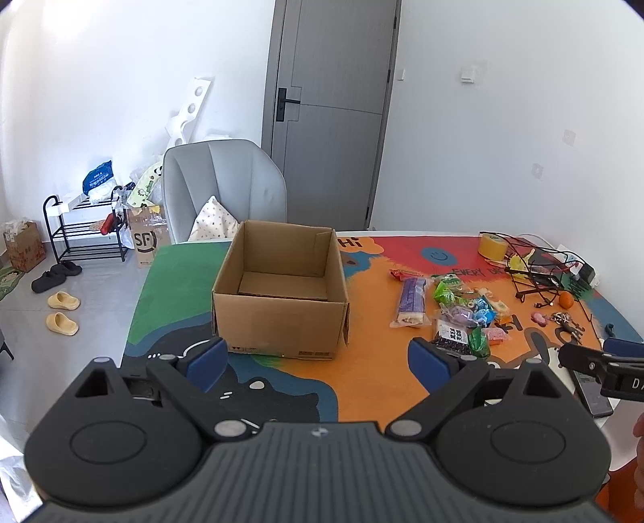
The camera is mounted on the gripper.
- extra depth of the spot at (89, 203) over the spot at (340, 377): 1164 mm
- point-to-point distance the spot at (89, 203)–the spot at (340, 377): 2004 mm
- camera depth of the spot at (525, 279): 612 mm
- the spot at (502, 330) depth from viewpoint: 414 mm
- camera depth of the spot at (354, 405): 313 mm
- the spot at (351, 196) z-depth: 2150 mm
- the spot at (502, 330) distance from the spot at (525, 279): 297 mm
